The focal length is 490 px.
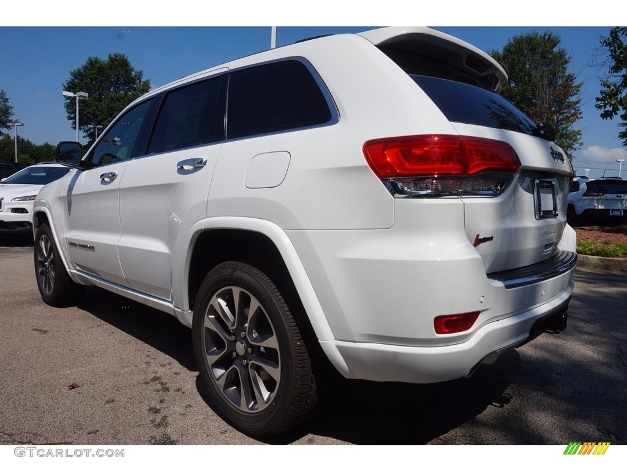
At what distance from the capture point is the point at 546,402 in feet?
9.41

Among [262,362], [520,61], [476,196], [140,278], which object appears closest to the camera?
[476,196]

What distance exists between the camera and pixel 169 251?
289cm

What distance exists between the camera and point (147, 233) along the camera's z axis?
312cm

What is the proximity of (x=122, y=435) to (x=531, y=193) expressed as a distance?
2293mm

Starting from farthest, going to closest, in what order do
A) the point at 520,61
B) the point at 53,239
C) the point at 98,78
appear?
the point at 98,78 → the point at 520,61 → the point at 53,239

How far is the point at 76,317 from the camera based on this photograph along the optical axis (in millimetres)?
4496

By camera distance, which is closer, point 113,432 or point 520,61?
point 113,432

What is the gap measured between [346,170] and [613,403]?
2.20m

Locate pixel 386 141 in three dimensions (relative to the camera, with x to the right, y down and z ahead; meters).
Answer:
(0.29, -0.37, 1.95)

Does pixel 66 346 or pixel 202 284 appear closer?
pixel 202 284

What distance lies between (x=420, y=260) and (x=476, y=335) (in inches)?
15.5

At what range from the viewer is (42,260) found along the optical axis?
486cm

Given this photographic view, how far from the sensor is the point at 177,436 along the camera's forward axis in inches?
95.7

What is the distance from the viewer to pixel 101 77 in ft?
174

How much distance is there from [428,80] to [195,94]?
1560 millimetres

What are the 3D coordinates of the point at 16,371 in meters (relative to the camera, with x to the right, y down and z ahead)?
(-1.94, 0.89, 3.22)

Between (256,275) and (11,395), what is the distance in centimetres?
174

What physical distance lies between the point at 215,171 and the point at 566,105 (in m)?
23.7

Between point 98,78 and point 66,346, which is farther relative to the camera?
point 98,78

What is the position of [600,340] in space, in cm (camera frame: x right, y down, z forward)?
(232, 85, 400)

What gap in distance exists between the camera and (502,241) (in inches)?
81.3

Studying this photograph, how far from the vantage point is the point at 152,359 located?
349cm
